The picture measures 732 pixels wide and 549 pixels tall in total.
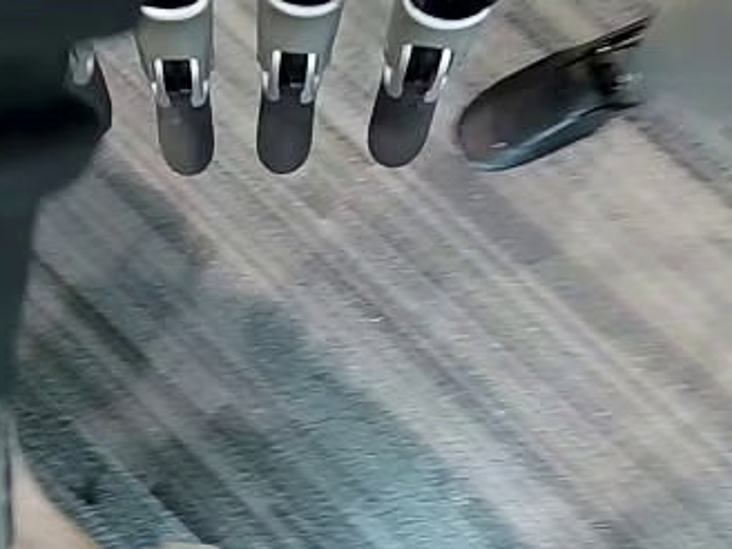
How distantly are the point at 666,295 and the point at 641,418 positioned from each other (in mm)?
98

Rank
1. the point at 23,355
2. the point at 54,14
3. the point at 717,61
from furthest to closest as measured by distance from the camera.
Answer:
1. the point at 23,355
2. the point at 717,61
3. the point at 54,14

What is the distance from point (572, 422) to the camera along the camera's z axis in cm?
57.2

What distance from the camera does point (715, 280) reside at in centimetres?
57.6

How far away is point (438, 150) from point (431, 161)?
0.010 m

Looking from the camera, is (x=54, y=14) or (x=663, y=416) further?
(x=663, y=416)

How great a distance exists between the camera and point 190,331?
0.555 m

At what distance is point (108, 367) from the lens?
1.811 ft

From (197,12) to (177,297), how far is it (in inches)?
17.77

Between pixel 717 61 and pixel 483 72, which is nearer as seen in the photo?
pixel 717 61

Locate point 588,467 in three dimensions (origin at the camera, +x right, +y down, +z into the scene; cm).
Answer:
(17.3, 15.5, 57.3)

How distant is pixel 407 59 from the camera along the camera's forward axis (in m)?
0.144

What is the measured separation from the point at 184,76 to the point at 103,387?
1.510 ft

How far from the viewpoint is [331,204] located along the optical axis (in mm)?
562

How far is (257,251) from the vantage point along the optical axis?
558 mm

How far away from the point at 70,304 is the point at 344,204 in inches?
9.92

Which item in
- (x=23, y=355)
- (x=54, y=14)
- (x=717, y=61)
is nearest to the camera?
(x=54, y=14)

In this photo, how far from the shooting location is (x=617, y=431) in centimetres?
57.4

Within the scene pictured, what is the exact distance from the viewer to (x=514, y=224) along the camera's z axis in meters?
0.569

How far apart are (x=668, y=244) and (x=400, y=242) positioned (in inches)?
7.91

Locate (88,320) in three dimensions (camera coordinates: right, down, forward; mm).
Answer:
(-240, 39, 552)

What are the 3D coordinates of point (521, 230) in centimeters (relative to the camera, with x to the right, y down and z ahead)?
(11.9, -3.4, 56.9)
